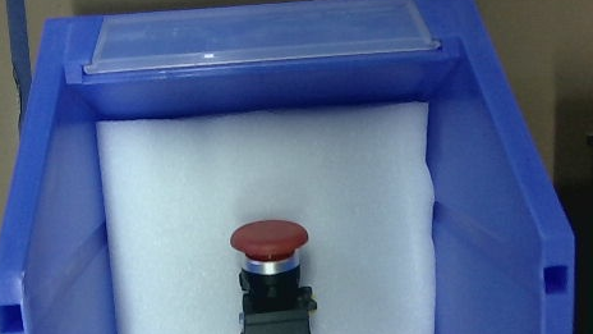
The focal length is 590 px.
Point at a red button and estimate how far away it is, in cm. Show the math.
Pixel: (266, 239)
Opposite edges: (230, 240), (307, 240)
Size in the image = 307 − 230 = 77 px
Real size ≈ 3.6 cm
Depth = focal length × real size / size in the image = 590 × 3.6 / 77 = 27.6 cm
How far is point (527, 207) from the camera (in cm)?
21.0
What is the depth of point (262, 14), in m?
0.273
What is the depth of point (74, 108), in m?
0.267
